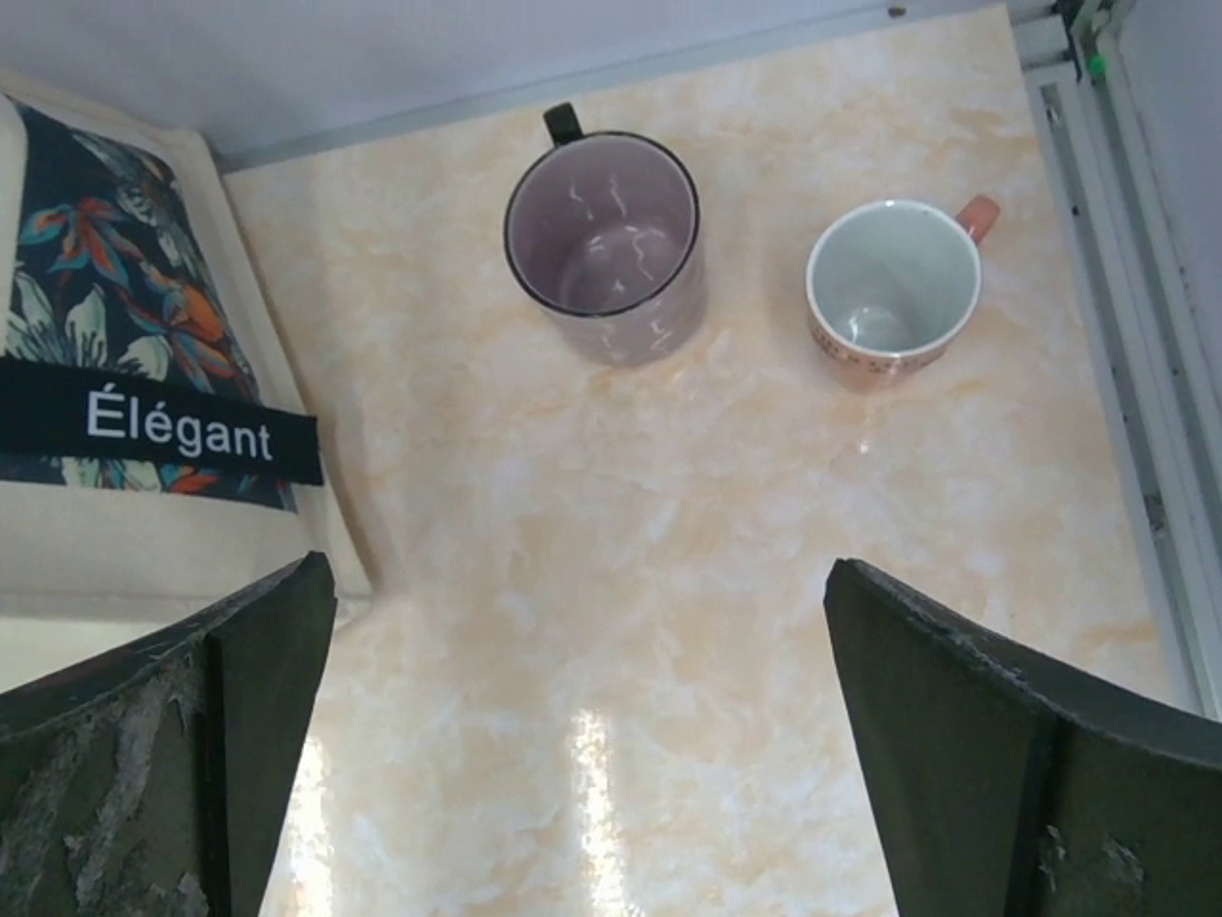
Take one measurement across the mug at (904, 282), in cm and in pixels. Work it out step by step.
Physical size ≈ 7.2 cm
Edges: (900, 202), (910, 373)
Size in the image = sqrt((910 - 900)^2 + (373 - 202)^2) = 171 px
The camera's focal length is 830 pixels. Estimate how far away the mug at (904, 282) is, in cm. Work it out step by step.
Depth = focal length * physical size / size in the image = 830 * 7.2 / 171 = 34.9 cm
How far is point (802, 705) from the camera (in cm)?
39.1
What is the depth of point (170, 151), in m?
0.49
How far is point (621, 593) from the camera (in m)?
0.42
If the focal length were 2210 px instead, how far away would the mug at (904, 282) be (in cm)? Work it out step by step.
Depth = focal length * physical size / size in the image = 2210 * 7.2 / 171 = 93.1 cm
